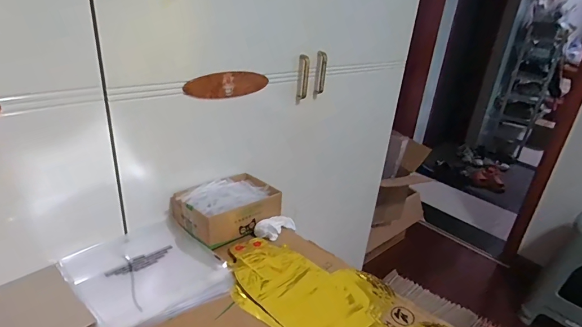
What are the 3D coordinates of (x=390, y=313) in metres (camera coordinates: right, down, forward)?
(0.163, 0.246, 0.577)

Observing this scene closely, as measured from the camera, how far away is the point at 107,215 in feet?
2.185

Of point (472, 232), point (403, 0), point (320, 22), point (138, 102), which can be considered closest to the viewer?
point (138, 102)

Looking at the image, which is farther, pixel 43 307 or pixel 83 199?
pixel 83 199

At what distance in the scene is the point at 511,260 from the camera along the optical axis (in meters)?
2.103

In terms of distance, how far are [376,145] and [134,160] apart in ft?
3.158

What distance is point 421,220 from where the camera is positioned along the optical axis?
213.8 cm

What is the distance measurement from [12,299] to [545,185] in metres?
2.231

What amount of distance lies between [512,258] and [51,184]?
2320 mm

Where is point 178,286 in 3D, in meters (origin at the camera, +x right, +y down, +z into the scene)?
(-0.238, 0.262, 0.777)

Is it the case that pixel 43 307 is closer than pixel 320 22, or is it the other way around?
pixel 43 307

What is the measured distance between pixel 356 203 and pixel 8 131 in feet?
4.188

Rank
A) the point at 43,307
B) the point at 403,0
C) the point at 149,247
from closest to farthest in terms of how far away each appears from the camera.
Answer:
the point at 43,307, the point at 149,247, the point at 403,0

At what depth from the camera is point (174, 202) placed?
0.716 meters

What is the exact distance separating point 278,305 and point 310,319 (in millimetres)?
55

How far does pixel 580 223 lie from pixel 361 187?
1.076 meters

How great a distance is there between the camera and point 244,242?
0.702 metres

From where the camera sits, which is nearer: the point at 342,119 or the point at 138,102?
the point at 138,102

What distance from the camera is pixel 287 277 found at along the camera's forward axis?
0.627m

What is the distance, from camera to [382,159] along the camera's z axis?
1.432 m

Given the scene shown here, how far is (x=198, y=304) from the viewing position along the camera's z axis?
0.567m

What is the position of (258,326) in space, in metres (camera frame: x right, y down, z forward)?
(-0.048, 0.241, 0.531)

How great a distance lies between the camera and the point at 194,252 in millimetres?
791
